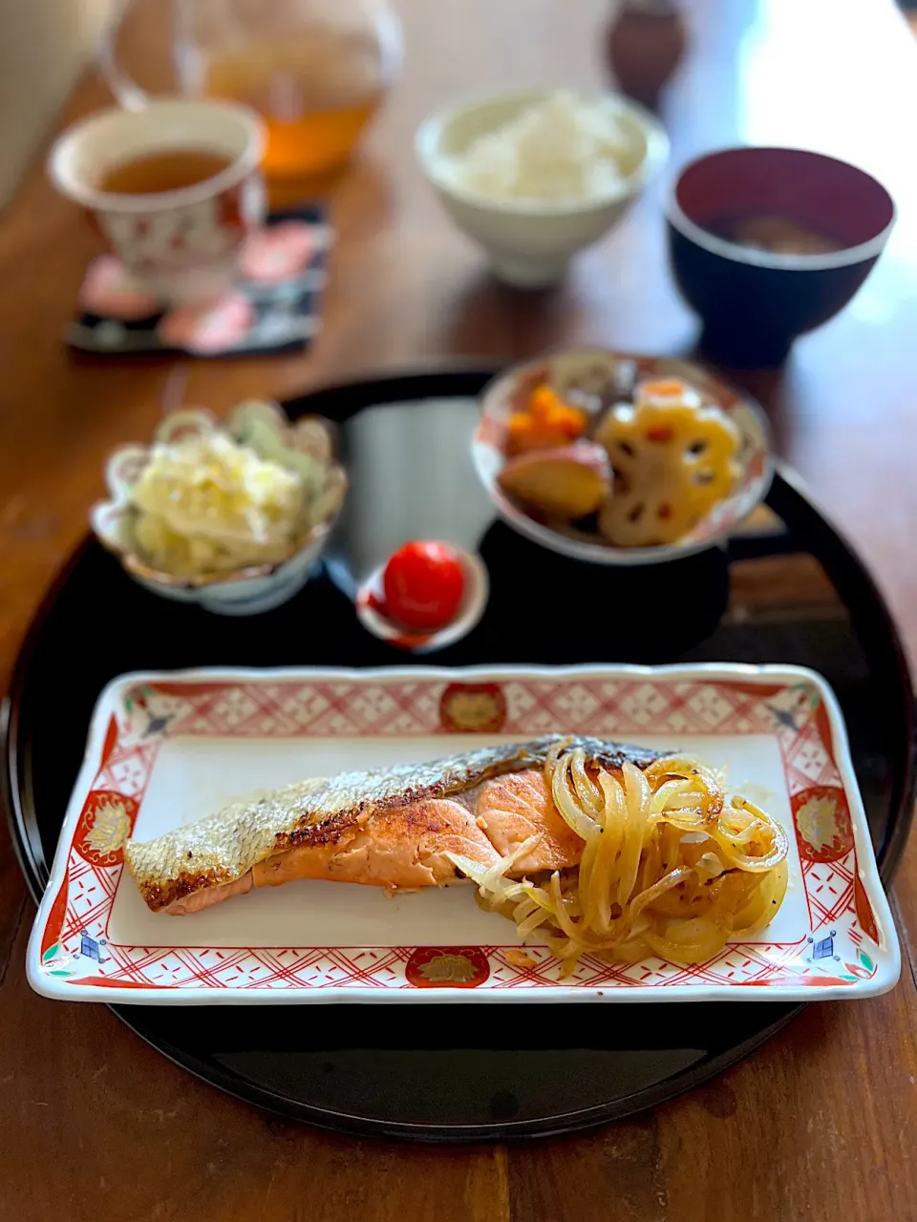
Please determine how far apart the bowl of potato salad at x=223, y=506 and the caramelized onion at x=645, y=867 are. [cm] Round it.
18 cm.
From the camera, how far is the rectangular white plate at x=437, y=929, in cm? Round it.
39 cm.
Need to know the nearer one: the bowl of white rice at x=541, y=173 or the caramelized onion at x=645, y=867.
The caramelized onion.
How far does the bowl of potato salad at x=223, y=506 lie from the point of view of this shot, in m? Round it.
0.45 m.
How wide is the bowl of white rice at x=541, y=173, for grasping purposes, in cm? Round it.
10 cm.
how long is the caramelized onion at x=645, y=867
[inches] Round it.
4 in.
